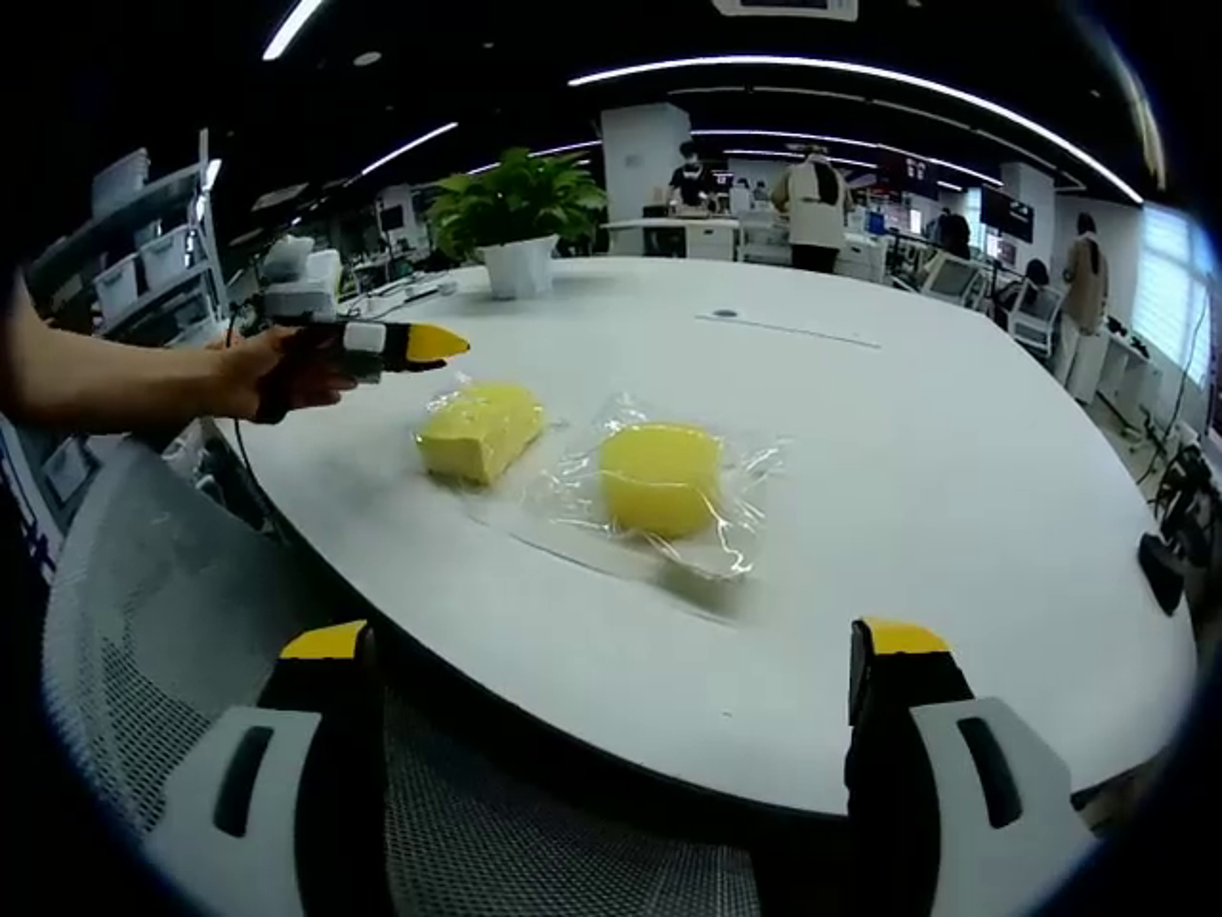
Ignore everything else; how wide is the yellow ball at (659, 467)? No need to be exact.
68 mm
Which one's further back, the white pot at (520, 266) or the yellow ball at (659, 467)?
the white pot
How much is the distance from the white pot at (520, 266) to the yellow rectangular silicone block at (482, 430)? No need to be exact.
584 mm
